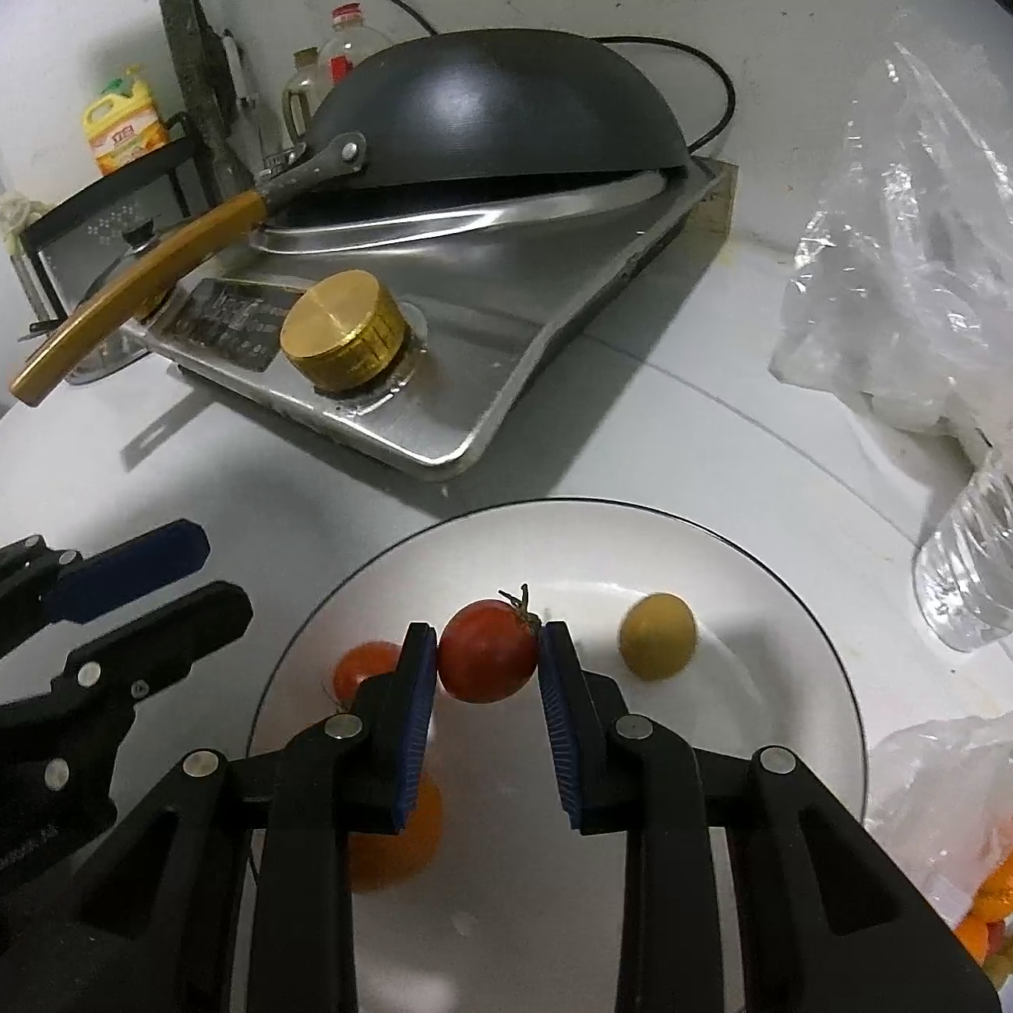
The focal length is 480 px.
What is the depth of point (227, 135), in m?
0.572
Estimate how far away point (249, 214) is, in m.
0.210
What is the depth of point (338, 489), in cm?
21.7
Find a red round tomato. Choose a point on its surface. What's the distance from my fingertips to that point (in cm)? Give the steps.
Where the fingertips would meet: at (489, 640), depth ~ 12.9 cm
Red round tomato: at (485, 659), depth ~ 11.3 cm
Ahead = object depth - fingertip depth = 11.3 - 12.9 = -1.6 cm
Right of the fingertips ~ -0.1 cm
Down from the fingertips ~ 0.0 cm
Straight-line distance = sqrt(ahead**2 + right**2 + down**2) = sqrt((-1.6)**2 + (-0.1)**2 + 0.0**2) = 1.6 cm
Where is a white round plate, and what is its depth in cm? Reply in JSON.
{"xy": [512, 919], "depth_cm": 9.9}
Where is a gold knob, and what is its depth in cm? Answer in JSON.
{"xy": [343, 332], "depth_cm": 12.9}
